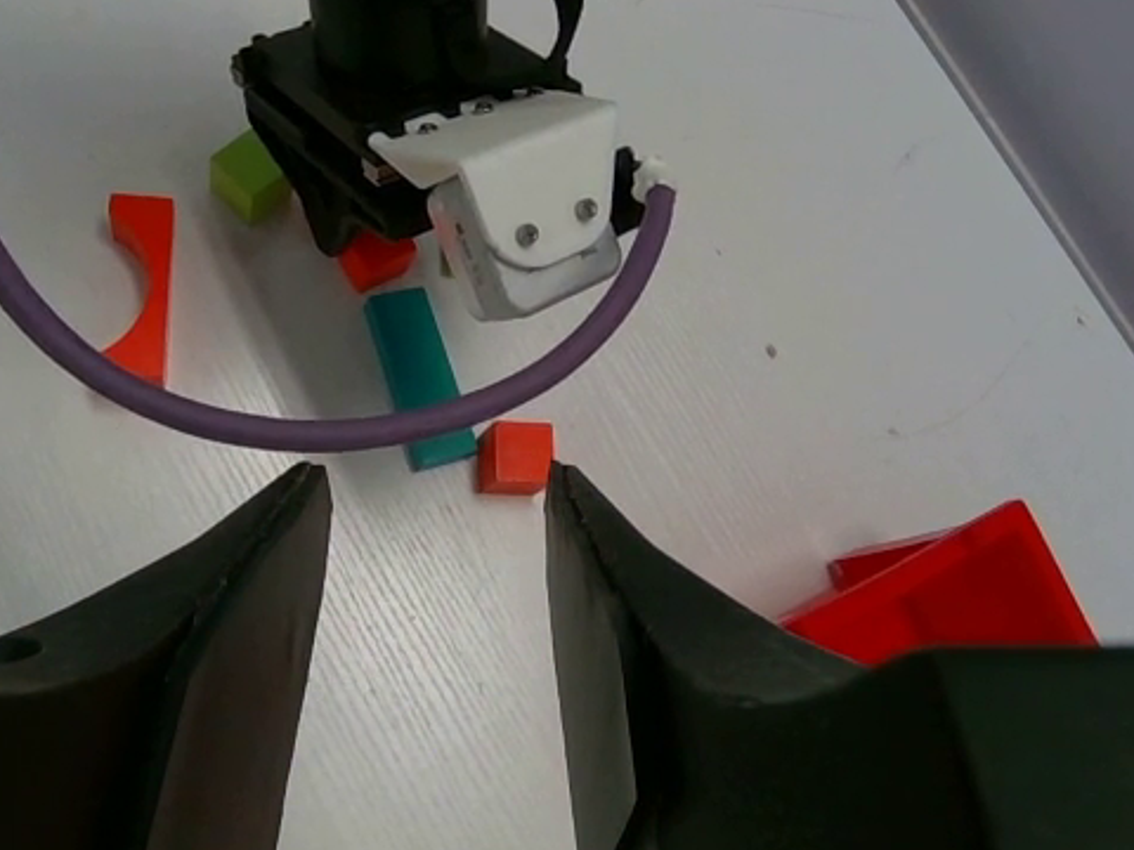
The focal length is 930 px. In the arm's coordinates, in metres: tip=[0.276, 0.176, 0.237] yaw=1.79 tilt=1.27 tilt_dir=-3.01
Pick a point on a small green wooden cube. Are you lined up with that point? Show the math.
Small green wooden cube: pixel (251, 182)
Spot straight below the gripper: (296, 630)
Offset right in the image ≈ -0.035 m
Offset up in the image ≈ 0.173 m
Image right, in the arm's axes = (cos(yaw), sin(yaw)) = (cos(1.79), sin(1.79)) = (-0.217, 0.976)
Image up, in the arm's axes = (-sin(yaw), cos(yaw)) = (-0.976, -0.217)
Move = offset right × image right + offset up × image up = -0.035 × (-0.217, 0.976) + 0.173 × (-0.976, -0.217) = (-0.161, -0.072) m
New position = tip + move = (0.276, 0.176) + (-0.161, -0.072) = (0.115, 0.104) m
Length of the move = √((-0.161)² + (-0.072)²) = 0.176 m
Lined up (within 0.02 m)? 0.176 ≥ 0.02, so no
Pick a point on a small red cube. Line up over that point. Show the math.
Small red cube: pixel (513, 447)
Spot straight below the gripper: (296, 630)
Offset right in the image ≈ 0.077 m
Offset up in the image ≈ 0.072 m
Image right, in the arm's axes = (cos(yaw), sin(yaw)) = (cos(1.79), sin(1.79)) = (-0.217, 0.976)
Image up, in the arm's axes = (-sin(yaw), cos(yaw)) = (-0.976, -0.217)
Move = offset right × image right + offset up × image up = 0.077 × (-0.217, 0.976) + 0.072 × (-0.976, -0.217) = (-0.087, 0.060) m
New position = tip + move = (0.276, 0.176) + (-0.087, 0.060) = (0.189, 0.236) m
Length of the move = √((-0.087)² + 0.060²) = 0.106 m
Lined up before moving (within 0.02 m)? 0.106 ≥ 0.02, so no
